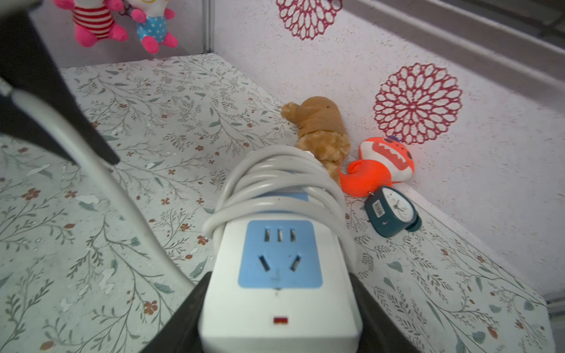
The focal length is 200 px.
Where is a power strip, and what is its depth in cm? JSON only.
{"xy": [281, 304], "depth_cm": 6.7}
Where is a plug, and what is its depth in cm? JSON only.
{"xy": [279, 260], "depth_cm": 7.9}
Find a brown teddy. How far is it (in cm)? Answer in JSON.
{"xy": [316, 116], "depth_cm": 44.8}
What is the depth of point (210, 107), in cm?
54.7
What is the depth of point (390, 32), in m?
0.43
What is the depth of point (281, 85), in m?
0.67
